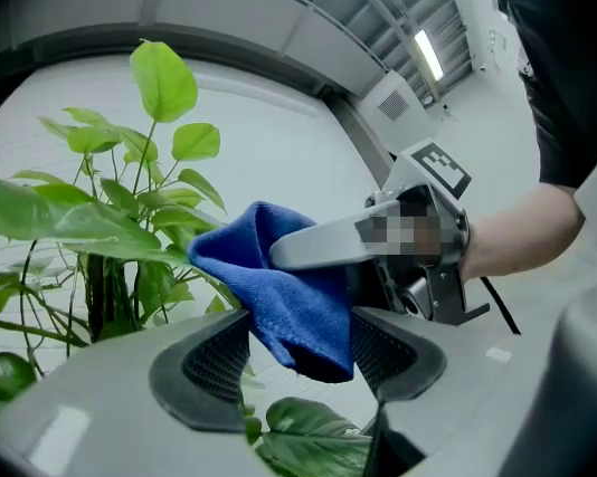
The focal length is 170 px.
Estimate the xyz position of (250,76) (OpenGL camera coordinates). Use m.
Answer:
(-0.514, 1.719, -1.313)

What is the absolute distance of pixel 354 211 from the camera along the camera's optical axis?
1274 mm

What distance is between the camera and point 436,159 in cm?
12.1

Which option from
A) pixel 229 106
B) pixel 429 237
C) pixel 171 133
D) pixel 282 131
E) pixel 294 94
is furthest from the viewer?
pixel 294 94

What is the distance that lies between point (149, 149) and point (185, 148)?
0.290ft

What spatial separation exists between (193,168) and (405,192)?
879 mm

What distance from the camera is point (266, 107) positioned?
1.19 metres

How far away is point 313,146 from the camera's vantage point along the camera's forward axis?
1318 mm

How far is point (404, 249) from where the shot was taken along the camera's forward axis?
0.12 meters

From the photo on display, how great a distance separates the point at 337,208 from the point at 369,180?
77.4 cm

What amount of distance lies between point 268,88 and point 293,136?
80.1cm

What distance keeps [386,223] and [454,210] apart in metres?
0.06

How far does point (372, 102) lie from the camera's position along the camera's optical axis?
5.697 feet

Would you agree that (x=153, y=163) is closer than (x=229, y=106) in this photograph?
Yes

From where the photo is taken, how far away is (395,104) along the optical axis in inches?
68.09

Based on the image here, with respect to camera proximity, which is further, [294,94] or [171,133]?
[294,94]

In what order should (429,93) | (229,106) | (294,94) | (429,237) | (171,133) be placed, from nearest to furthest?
(429,237), (171,133), (229,106), (294,94), (429,93)

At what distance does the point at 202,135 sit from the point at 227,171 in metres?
0.57

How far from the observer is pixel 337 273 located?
5.35 inches

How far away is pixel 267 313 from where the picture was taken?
0.12m

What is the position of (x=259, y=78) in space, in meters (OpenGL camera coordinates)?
(-0.430, 1.748, -1.379)

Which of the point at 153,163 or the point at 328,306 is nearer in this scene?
the point at 328,306

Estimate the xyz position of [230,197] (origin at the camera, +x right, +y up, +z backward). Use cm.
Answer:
(-32.3, 19.5, -75.8)
